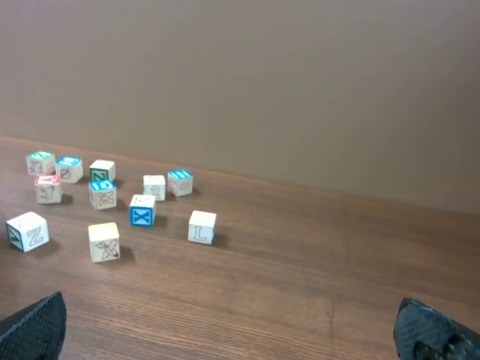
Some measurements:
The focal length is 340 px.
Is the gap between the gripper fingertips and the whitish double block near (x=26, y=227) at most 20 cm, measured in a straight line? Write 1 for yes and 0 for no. 0
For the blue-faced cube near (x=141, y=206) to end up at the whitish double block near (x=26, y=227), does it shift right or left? left
